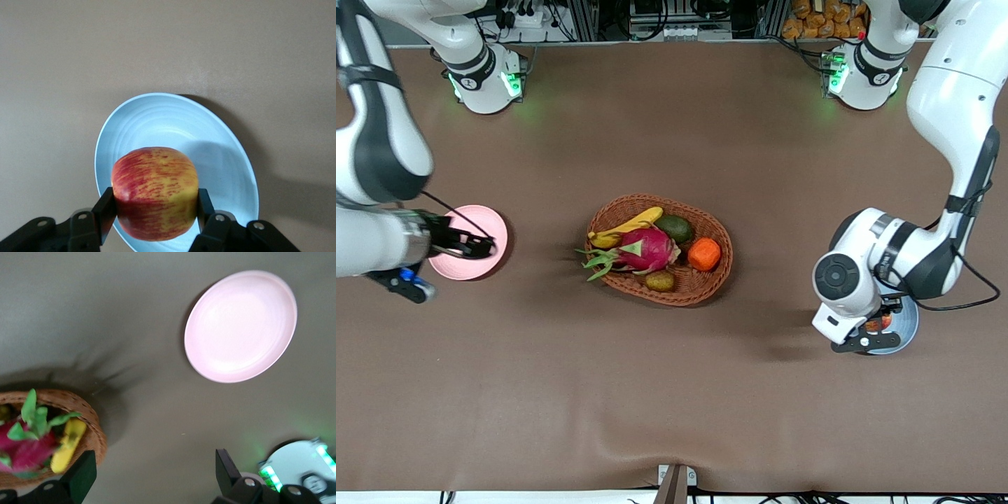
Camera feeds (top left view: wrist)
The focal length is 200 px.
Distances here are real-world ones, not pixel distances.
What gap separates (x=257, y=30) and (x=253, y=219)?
6.32 inches

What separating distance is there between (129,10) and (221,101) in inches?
6.00

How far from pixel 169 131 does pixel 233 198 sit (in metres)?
0.092

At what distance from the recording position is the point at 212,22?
7.44 inches

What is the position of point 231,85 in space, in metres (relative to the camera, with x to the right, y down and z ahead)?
(0.057, -0.039, 0.188)

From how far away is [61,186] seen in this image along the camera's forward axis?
361 mm

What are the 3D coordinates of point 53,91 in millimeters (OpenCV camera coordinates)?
(-193, -62, 334)

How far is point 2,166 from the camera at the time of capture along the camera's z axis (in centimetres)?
48.0

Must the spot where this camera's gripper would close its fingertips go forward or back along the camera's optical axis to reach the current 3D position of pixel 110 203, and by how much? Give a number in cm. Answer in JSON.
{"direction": "back", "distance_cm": 2.4}

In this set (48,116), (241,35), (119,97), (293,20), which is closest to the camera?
(293,20)

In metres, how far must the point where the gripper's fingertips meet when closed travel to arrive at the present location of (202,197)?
0.042

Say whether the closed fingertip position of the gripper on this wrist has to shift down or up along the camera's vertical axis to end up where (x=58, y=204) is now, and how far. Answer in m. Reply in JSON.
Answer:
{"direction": "down", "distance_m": 0.079}

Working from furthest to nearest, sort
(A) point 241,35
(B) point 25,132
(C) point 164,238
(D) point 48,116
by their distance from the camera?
(B) point 25,132, (D) point 48,116, (A) point 241,35, (C) point 164,238

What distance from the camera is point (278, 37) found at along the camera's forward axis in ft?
0.539

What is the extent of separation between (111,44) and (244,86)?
0.568ft

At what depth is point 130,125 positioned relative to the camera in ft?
0.796

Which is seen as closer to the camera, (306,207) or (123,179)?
(123,179)

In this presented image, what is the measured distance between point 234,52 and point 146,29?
4.11 inches

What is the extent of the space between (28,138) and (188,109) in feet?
1.185

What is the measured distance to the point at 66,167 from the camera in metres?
0.346

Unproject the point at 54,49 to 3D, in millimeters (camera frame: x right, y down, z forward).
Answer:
(-181, -124, 317)

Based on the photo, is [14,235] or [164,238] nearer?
[14,235]

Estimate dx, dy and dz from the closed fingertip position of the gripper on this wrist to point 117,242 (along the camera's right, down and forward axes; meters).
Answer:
(-0.068, 0.109, 0.140)

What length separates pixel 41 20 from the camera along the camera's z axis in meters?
0.323

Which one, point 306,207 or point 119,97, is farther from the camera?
point 119,97

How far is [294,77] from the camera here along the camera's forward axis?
0.534ft

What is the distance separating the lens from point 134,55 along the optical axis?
24.0 cm
